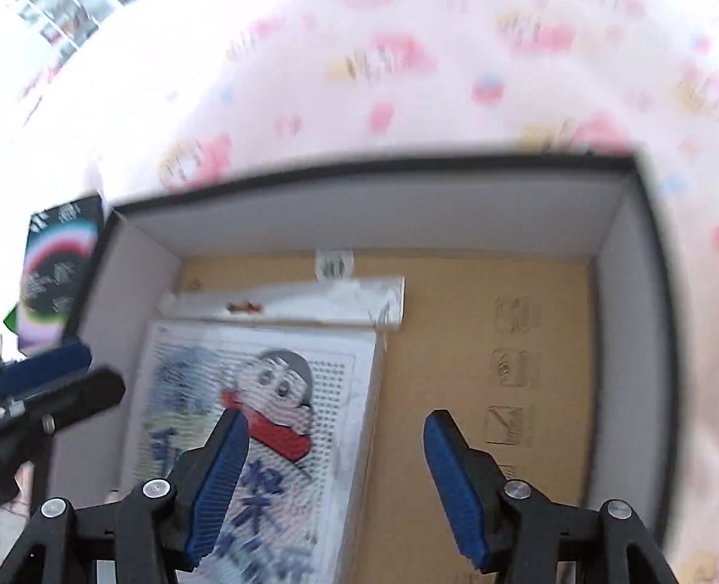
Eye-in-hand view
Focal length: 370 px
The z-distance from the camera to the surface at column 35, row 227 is 12 inches.
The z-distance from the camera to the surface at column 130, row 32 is 23 inches.
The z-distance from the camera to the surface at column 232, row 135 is 12 inches.
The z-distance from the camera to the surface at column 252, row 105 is 13 inches.
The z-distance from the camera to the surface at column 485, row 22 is 12 inches.
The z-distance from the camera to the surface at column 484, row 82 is 10 inches.
